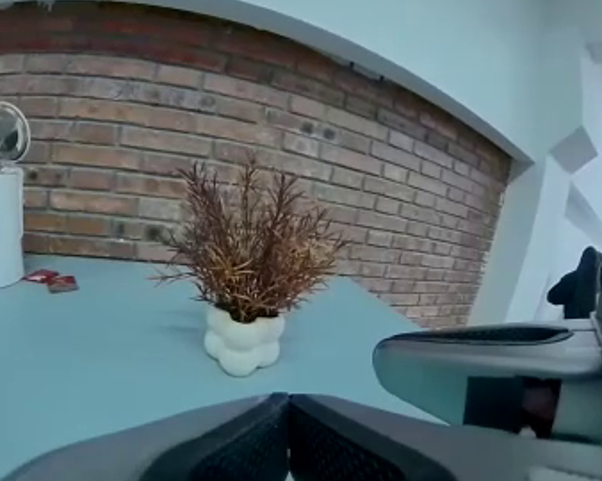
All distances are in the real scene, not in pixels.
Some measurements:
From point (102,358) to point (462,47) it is 1.238 metres.
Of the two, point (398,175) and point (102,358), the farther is point (398,175).
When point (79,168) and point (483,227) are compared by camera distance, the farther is point (483,227).
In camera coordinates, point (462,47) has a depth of 0.754 metres.
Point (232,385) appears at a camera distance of 0.291 metres.
